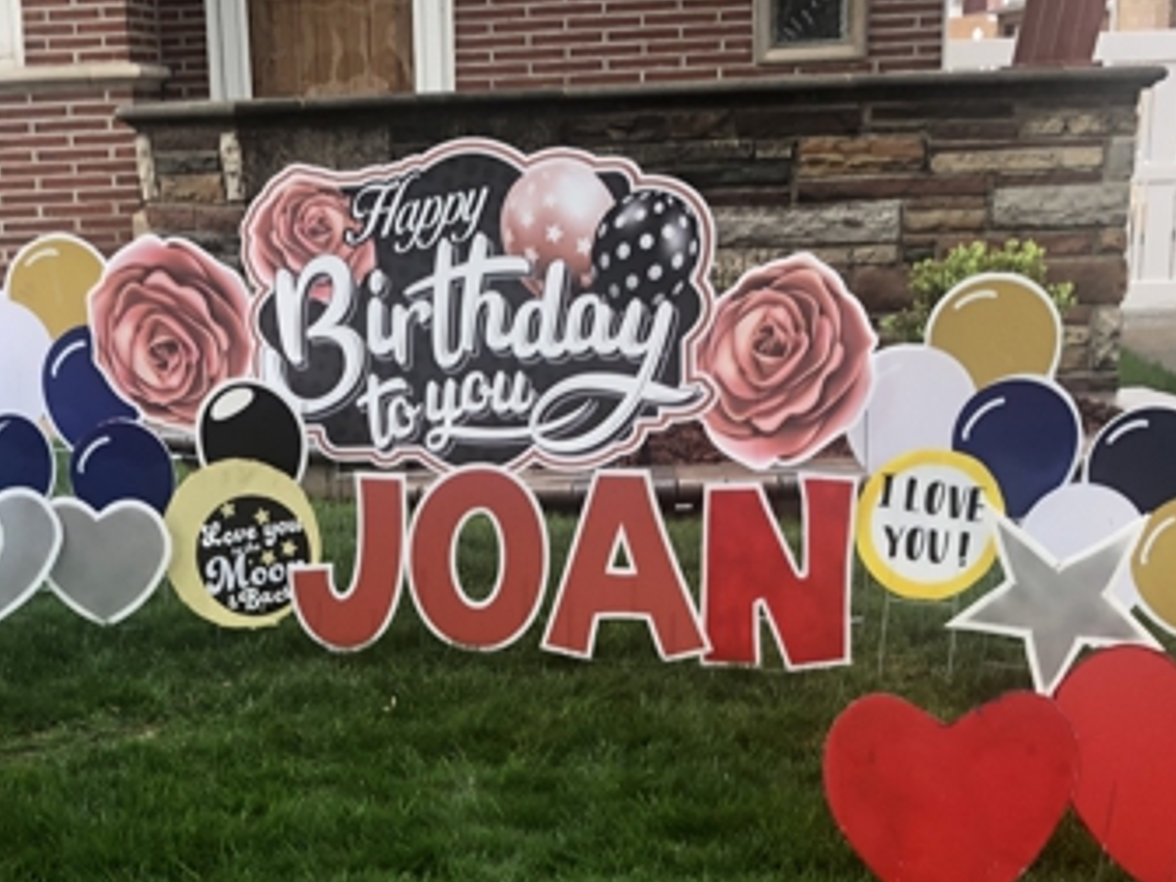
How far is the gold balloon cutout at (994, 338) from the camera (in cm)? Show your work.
Endpoints: (924, 332), (1062, 332)
Actual size ~ 35.5 cm
Size in the image = 1062 - 924 = 138 px
Focal length ~ 1660 px
Depth = focal length * actual size / size in the image = 1660 * 35.5 / 138 = 427.0 cm
